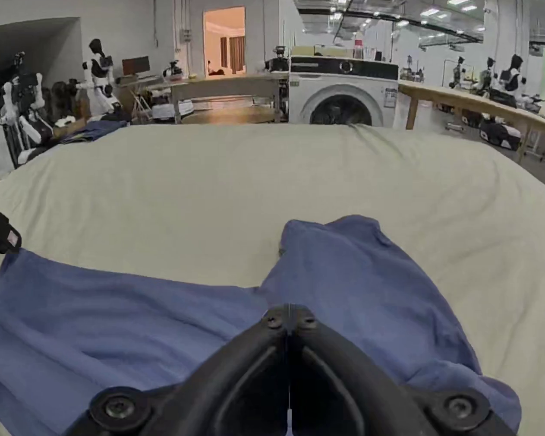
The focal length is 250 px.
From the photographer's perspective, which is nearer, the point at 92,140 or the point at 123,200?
the point at 123,200

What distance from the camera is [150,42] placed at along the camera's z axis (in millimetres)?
4449

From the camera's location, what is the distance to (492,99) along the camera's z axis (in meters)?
1.23

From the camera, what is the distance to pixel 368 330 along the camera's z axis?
0.21 m

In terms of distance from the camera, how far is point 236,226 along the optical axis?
13.97 inches

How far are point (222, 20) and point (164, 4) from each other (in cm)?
171.1

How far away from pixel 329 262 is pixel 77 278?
32.6 centimetres

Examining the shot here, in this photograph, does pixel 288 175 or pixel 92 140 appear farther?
pixel 92 140

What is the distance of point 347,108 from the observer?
1.19 m

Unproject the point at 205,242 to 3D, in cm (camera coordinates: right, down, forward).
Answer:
(-9.1, 3.4, 32.7)

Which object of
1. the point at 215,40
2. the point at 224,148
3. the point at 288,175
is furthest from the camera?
the point at 215,40

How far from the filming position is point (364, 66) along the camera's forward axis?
3.346 feet

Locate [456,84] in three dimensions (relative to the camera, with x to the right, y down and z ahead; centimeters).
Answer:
(448.7, -320.0, 425.8)

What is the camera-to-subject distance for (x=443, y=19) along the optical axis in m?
4.49

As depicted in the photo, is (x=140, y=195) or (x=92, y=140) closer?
(x=140, y=195)

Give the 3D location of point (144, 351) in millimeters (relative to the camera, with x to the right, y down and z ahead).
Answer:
(-121, 127, 192)

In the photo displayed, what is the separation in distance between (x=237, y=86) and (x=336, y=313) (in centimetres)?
141.9

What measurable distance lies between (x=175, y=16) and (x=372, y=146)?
20.638 feet

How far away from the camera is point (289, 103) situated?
1.21 m

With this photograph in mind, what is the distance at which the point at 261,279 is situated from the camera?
0.27 m

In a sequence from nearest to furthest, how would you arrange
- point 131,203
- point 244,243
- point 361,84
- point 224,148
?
point 244,243, point 131,203, point 224,148, point 361,84

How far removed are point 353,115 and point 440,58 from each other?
7.15 m

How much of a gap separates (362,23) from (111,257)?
8.40 meters
